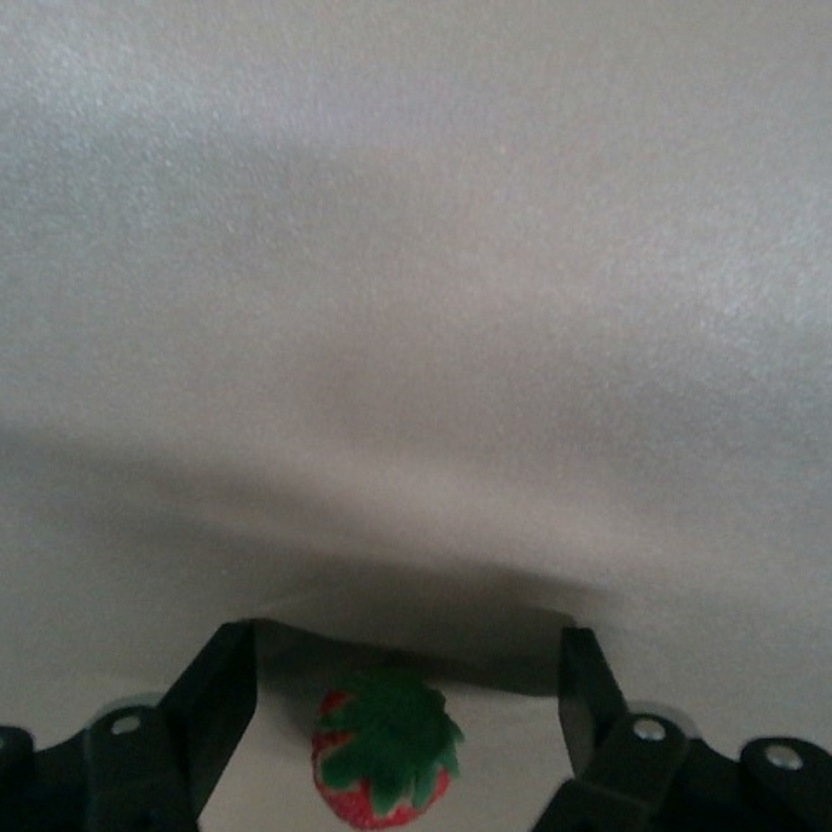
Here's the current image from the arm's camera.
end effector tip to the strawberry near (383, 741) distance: 4 centimeters
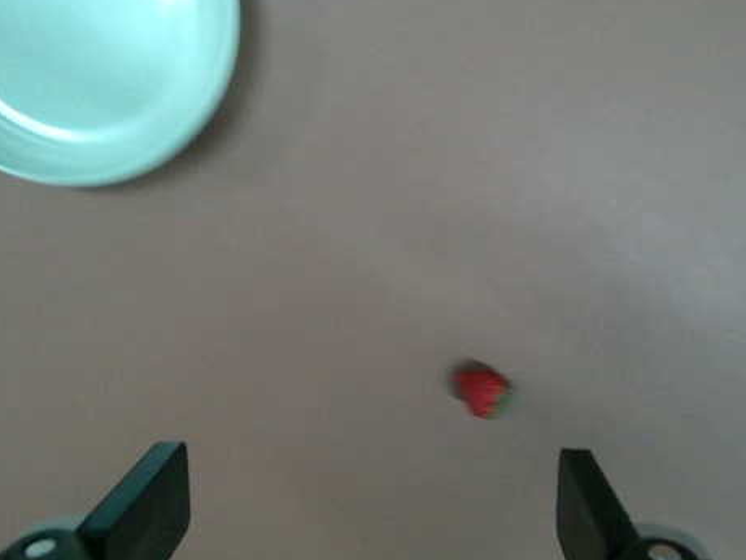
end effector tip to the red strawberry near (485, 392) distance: 25 centimeters
